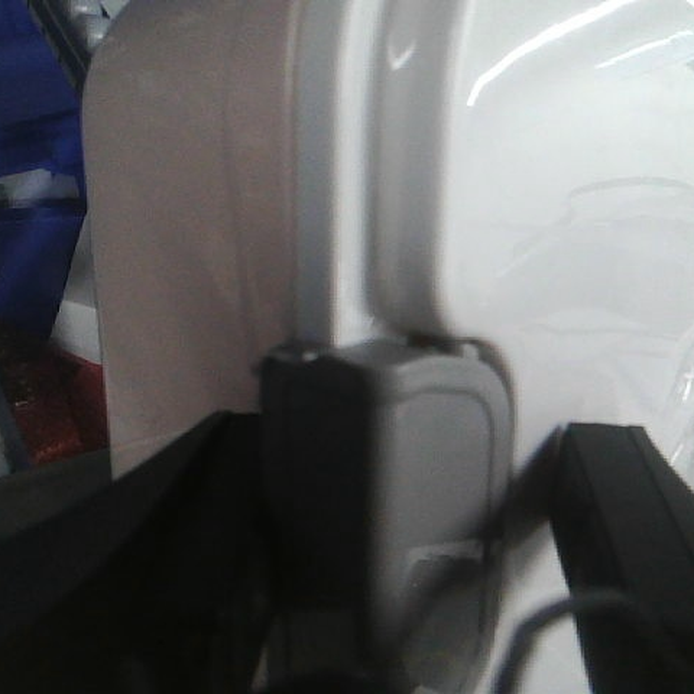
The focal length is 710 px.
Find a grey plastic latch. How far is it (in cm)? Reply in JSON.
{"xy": [389, 434], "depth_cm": 8.2}
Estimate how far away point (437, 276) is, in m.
0.090
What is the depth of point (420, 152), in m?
0.086
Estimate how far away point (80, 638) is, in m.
0.059
